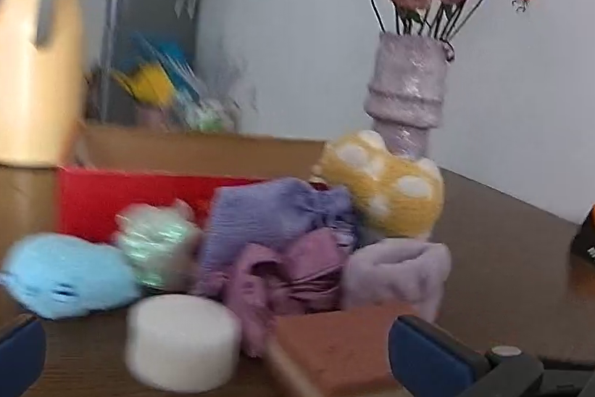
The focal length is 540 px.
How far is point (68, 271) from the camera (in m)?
0.33
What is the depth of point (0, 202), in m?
0.54
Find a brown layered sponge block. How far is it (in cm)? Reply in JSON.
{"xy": [343, 365], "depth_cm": 25.7}
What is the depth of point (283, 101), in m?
2.00
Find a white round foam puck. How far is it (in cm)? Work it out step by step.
Position in the image: (183, 341)
Edges: (126, 340), (240, 347)
Span in pixels = sqrt((240 - 126)^2 + (347 - 340)^2) = 114 px
Actual span: about 6.2 cm
Distance = focal length * actual span / span in pixels = 540 * 6.2 / 114 = 29.4 cm
